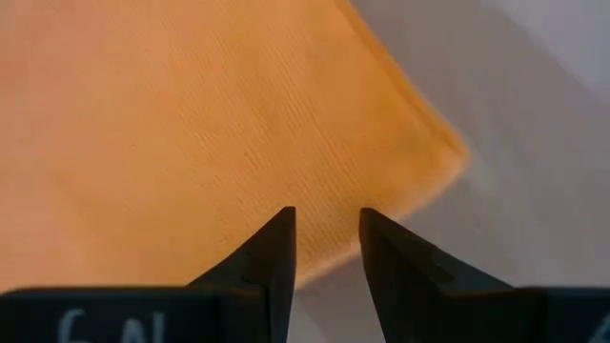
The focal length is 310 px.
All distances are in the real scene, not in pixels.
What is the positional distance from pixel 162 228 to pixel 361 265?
8.2 cm

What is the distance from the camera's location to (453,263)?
65 millimetres

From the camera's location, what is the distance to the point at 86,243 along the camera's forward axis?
0.133 metres

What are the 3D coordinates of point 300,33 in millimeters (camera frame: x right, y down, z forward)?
(-2, -56, 126)

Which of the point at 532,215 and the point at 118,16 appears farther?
the point at 118,16

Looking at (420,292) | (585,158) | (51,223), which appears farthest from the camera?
(51,223)

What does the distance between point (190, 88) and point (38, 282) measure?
10.9 cm

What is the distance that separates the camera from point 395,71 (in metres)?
0.120

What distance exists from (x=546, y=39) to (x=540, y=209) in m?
0.065

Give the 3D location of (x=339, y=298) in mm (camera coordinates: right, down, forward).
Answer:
(13, 49, 119)

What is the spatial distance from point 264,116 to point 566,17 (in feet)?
0.401

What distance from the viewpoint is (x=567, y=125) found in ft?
0.374

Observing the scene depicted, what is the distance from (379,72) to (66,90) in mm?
140

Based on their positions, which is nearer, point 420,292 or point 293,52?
point 420,292

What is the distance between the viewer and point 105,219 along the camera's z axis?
5.22 inches

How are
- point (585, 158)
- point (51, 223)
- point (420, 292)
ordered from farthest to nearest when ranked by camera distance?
point (51, 223), point (585, 158), point (420, 292)

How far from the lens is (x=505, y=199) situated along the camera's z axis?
115mm

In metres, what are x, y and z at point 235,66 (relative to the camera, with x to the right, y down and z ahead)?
(-0.029, -0.044, 0.128)

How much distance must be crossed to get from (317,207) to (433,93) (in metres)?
0.064

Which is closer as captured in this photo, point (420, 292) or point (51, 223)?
point (420, 292)

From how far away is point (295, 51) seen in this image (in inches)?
4.93

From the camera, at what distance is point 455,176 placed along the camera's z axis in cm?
11.6

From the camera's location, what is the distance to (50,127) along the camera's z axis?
0.140 metres
